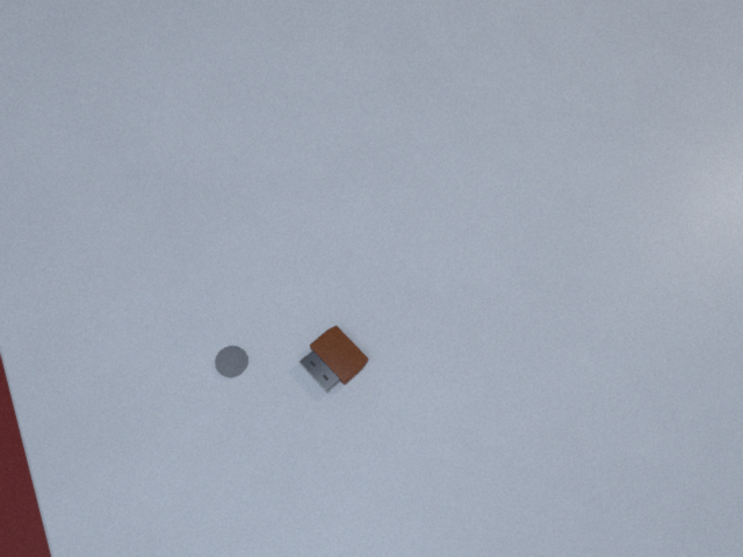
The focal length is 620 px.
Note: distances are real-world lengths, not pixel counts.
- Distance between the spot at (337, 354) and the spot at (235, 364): 6.2 cm
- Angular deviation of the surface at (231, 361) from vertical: 90 deg
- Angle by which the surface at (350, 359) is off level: 0 deg
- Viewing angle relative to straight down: 26 deg
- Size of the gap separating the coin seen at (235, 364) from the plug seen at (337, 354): 3.1 cm
